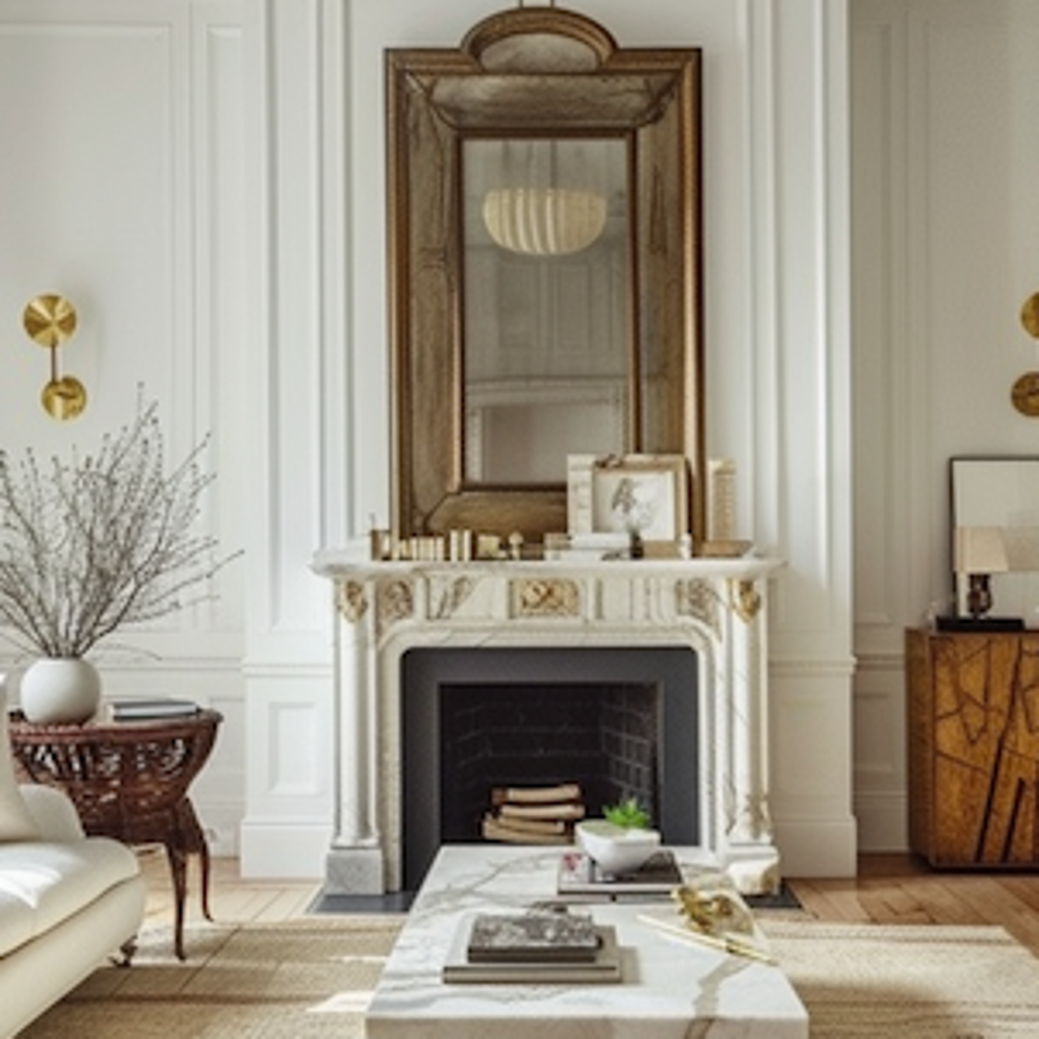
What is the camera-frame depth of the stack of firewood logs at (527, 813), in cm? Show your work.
Edge pixels: (484, 816), (585, 813)
True span parallel to the image plane ≈ 35.2 cm
Span in the image = sqrt((585 - 484)^2 + (816 - 813)^2) = 101 px
Focal length ≈ 1440 px
Depth = focal length * true span / span in the image = 1440 * 35.2 / 101 = 501.9 cm
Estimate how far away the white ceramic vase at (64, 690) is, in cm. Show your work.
Edge pixels: (17, 694), (101, 693)
True span parallel to the image plane ≈ 23.5 cm
Span in the image = sqrt((101 - 17)^2 + (694 - 693)^2) = 84 px
Depth = focal length * true span / span in the image = 1440 * 23.5 / 84 = 402.9 cm
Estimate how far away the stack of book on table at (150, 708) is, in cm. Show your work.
Edge pixels: (108, 711), (199, 705)
True span parallel to the image plane ≈ 26.8 cm
Span in the image = sqrt((199 - 108)^2 + (711 - 705)^2) = 91 px
Depth = focal length * true span / span in the image = 1440 * 26.8 / 91 = 424.1 cm
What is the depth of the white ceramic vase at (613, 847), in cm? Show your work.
Edge pixels: (574, 833), (659, 851)
True span parallel to the image plane ≈ 20.0 cm
Span in the image = sqrt((659 - 574)^2 + (851 - 833)^2) = 87 px
Depth = focal length * true span / span in the image = 1440 * 20.0 / 87 = 331.0 cm
